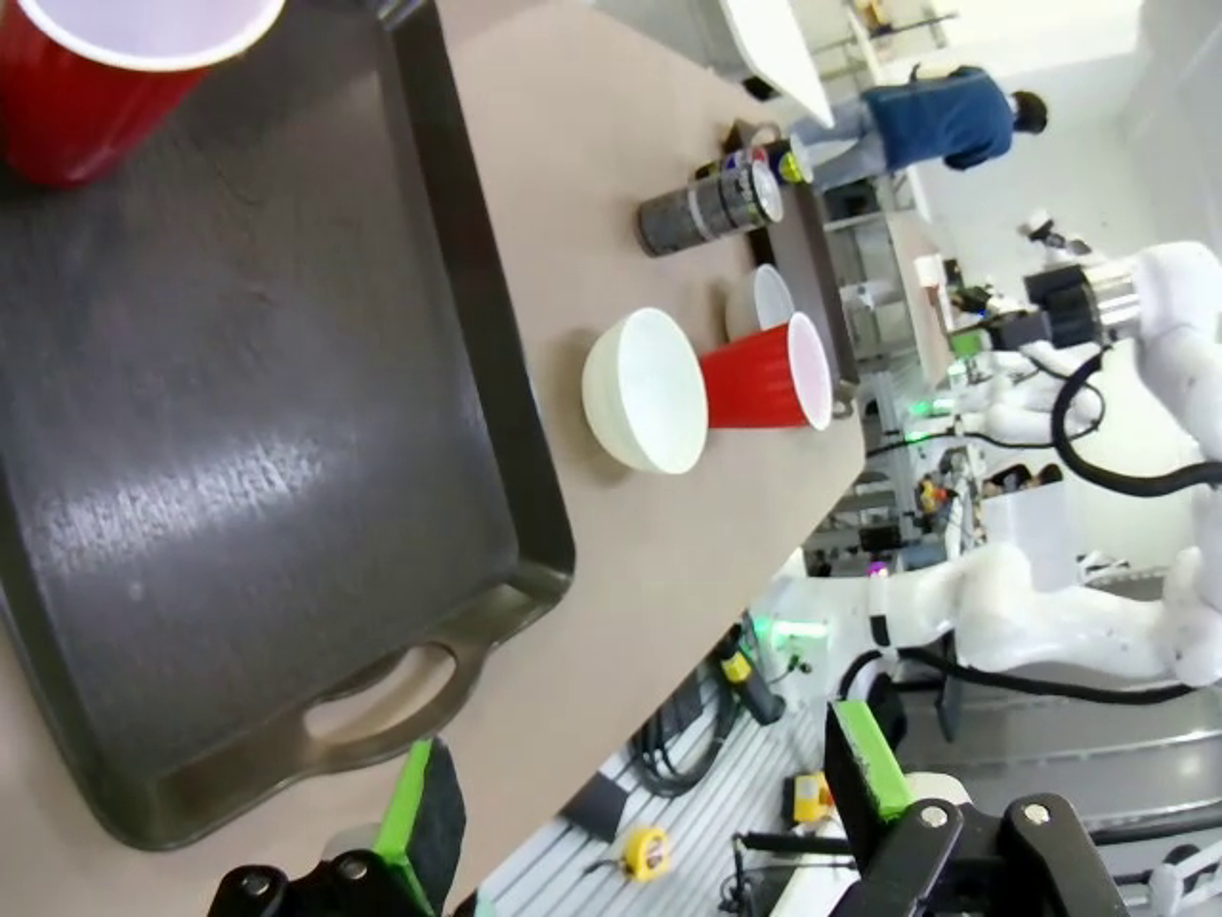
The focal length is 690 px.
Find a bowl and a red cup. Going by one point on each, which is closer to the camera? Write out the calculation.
Bowl: pixel (642, 383), depth ≈ 44.7 cm
Red cup: pixel (766, 381), depth ≈ 50.8 cm
Comparison: 44.7 < 50.8
Closer to the camera: bowl
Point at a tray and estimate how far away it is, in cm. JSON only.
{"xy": [281, 482], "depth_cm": 28.0}
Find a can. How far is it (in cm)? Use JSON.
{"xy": [732, 201], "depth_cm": 49.9}
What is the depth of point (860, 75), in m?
2.791
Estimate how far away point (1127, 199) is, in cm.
304.1
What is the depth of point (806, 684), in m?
1.003
